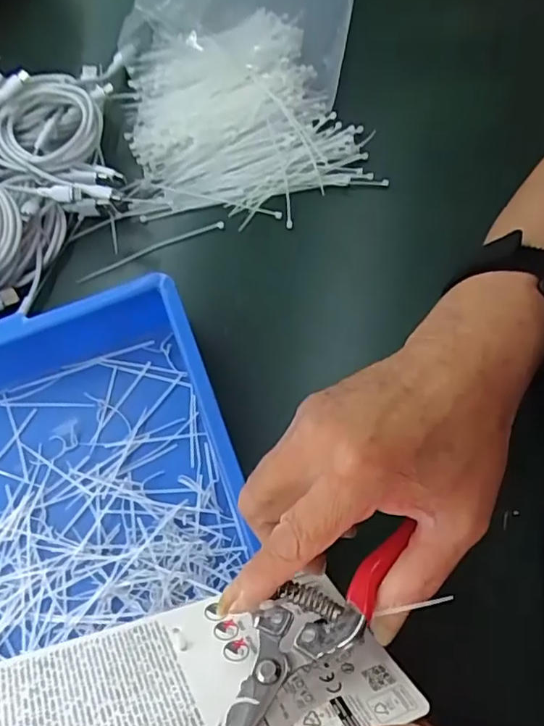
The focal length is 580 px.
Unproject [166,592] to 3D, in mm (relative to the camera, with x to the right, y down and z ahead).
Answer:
(-63, 136, 331)

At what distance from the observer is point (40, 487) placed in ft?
1.232

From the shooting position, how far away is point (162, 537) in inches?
13.79

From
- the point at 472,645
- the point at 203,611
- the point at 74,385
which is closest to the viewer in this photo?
the point at 203,611

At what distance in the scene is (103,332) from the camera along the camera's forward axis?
0.410 meters

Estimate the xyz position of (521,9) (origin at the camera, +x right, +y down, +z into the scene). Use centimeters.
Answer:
(23.0, -32.2, 56.5)

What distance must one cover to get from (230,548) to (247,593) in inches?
4.15

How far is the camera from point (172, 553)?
0.345 meters

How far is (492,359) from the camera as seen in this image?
10.37 inches

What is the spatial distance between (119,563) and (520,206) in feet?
1.054

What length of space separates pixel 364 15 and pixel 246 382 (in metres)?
0.358

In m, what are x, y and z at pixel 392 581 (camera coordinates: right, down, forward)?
(0.053, 0.096, 0.242)

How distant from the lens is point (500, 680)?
12.64 inches

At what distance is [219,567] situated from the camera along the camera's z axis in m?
0.341

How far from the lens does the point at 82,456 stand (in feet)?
1.248

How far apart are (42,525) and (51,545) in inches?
0.63

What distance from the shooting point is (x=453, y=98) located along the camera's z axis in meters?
0.691

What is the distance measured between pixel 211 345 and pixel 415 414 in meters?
0.276

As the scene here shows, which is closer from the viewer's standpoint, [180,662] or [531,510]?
[180,662]

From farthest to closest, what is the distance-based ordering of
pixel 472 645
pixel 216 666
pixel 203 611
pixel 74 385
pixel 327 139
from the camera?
pixel 327 139
pixel 74 385
pixel 472 645
pixel 203 611
pixel 216 666

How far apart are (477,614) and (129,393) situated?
0.271 meters

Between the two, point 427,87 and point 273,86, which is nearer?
point 273,86

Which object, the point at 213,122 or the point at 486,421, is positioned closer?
the point at 486,421
